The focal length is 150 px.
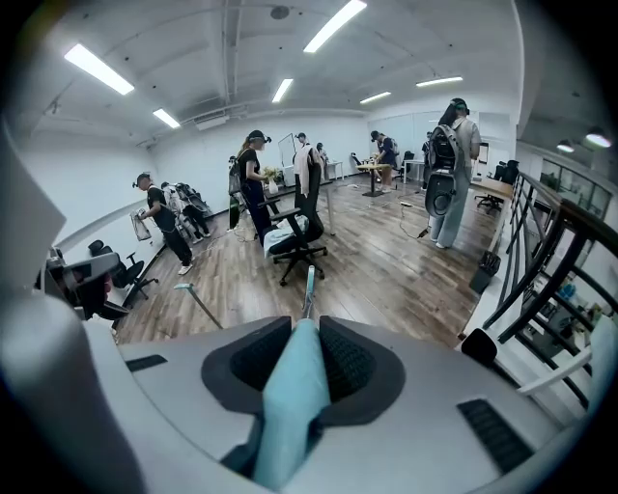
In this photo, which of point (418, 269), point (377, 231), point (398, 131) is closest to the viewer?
point (418, 269)

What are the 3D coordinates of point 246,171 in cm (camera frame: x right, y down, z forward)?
(-68.7, -83.5, 147.4)

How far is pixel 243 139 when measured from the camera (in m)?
3.858

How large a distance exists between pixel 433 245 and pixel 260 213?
7.264 feet

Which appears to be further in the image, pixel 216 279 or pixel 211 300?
pixel 216 279

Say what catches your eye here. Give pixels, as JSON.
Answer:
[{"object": "teal broom handle", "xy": [289, 404]}]

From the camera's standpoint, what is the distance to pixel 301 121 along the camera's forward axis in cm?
411.8

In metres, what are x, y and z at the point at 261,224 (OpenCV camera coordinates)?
(-0.607, -0.273, 1.844)

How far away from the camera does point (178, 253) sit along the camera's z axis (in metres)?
1.905

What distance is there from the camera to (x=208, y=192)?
4.166m

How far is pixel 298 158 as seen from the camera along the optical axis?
1160 mm

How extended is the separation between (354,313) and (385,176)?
3.827 m

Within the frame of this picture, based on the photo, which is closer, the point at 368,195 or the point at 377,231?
the point at 377,231

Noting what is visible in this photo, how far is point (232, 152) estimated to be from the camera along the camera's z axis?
3928 mm

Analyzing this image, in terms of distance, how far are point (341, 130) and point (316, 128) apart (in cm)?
105.8

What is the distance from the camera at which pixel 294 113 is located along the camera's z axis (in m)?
3.916

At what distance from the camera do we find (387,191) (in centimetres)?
348.9

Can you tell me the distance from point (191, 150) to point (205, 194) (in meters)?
1.539
